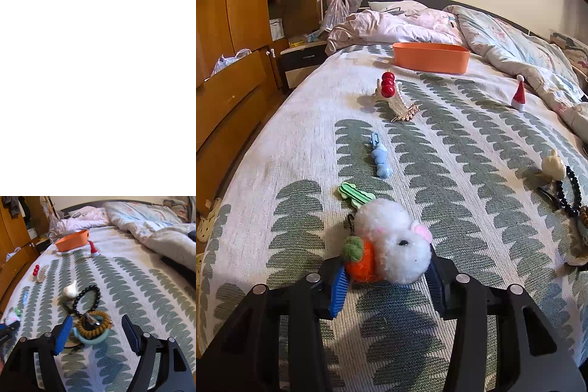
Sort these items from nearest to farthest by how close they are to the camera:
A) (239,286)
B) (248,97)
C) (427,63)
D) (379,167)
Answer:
(239,286)
(379,167)
(427,63)
(248,97)

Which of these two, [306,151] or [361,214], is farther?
[306,151]

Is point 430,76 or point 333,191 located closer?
point 333,191

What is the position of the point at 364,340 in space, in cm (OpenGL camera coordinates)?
(-1.5, -8.4, -8.4)

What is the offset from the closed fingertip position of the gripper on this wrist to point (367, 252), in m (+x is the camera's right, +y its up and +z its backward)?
(-0.007, 0.007, 0.041)

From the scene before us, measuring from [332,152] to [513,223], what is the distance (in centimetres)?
19.2

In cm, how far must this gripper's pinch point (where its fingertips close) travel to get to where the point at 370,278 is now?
4.3

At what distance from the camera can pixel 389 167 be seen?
17.4 centimetres

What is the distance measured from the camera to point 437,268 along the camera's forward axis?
0.084 metres

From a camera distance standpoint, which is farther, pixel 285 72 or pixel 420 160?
pixel 285 72

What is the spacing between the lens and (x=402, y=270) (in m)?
0.083

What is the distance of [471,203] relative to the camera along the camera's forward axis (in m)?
0.158

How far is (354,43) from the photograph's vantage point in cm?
67.8

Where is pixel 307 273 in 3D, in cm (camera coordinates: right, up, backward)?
(-5.7, -5.3, -11.0)

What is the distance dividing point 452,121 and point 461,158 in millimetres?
78

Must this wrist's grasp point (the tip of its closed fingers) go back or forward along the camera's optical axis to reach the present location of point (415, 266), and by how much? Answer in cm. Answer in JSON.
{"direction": "back", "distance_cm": 4.6}

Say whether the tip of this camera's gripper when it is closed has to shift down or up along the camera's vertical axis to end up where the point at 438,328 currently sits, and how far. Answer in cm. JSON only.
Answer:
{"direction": "down", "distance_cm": 4.7}

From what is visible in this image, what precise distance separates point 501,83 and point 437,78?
0.714 ft

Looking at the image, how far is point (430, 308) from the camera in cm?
10.2

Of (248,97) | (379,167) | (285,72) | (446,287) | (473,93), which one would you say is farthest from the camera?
(285,72)

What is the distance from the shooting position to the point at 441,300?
67 mm

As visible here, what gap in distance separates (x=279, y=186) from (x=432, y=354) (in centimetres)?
18.5

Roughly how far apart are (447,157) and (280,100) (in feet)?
5.326

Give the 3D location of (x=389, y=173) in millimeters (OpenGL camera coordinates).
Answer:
(-2, 21, -171)

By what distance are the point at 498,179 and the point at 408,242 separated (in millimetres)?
142

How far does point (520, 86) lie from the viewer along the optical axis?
0.233 meters

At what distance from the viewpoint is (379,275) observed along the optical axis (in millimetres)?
88
